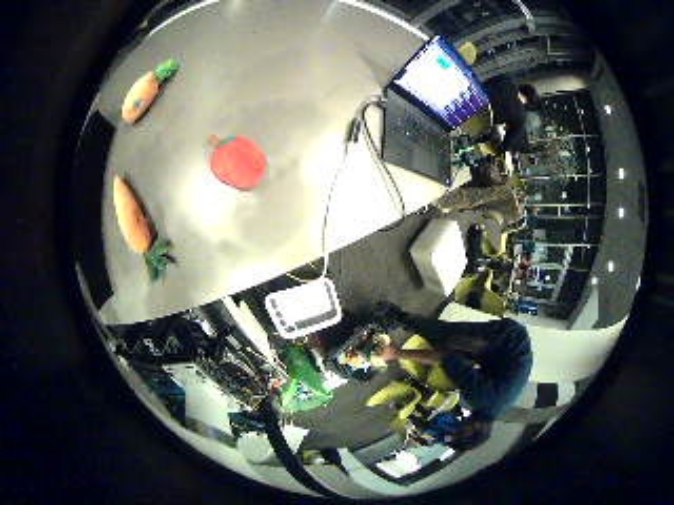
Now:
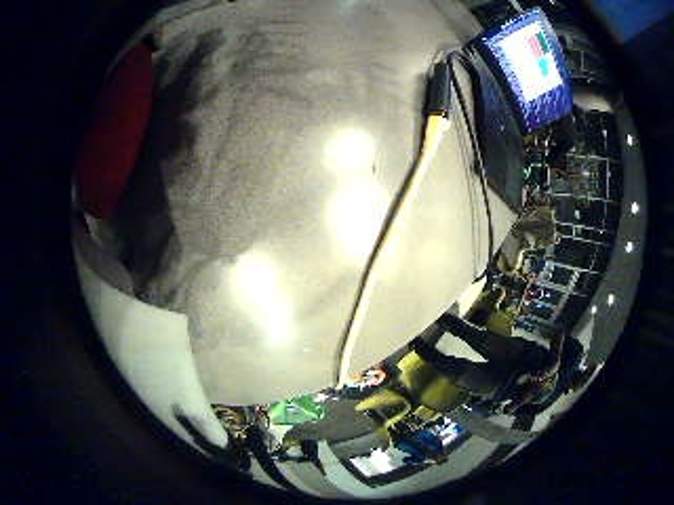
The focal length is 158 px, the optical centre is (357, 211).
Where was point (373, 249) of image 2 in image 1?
[331, 184]
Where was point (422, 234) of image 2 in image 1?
[351, 182]
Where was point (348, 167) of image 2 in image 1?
[322, 161]
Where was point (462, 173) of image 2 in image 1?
[371, 160]
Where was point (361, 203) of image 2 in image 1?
[326, 170]
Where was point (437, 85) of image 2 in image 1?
[351, 129]
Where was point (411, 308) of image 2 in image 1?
[353, 214]
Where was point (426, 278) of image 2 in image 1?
[357, 202]
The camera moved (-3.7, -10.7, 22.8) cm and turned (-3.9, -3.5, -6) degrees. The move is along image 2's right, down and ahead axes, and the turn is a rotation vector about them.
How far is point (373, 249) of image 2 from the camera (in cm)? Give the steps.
Match in image 1: (331, 184)
Lens distortion: small
Without the rotation = (331, 184) rotated by (3.9, 3.5, 6) degrees = (344, 171)
Parallax in y = 171 - 249 = -78 px
Pixels from centre = 171 - 211 = -40 px
Depth = (focal length × move down - pixels from centre × move ahead) / parallax = (158 × (-10.7) - (-40) × 22.8) / (-78) = (-1690.6 - (-912)) / (-78) = -778.6 / (-78) = 10.0 cm
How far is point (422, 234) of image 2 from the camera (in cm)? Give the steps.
Match in image 1: (351, 182)
Lens distortion: small
Without the rotation = (351, 182) rotated by (3.9, 3.5, 6) degrees = (364, 171)
Parallax in y = 171 - 234 = -63 px
Pixels from centre = 171 - 211 = -40 px
Depth = (focal length × move down - pixels from centre × move ahead) / parallax = (158 × (-10.7) - (-40) × 22.8) / (-63) = (-1690.6 - (-912)) / (-63) = -778.6 / (-63) = 12.4 cm
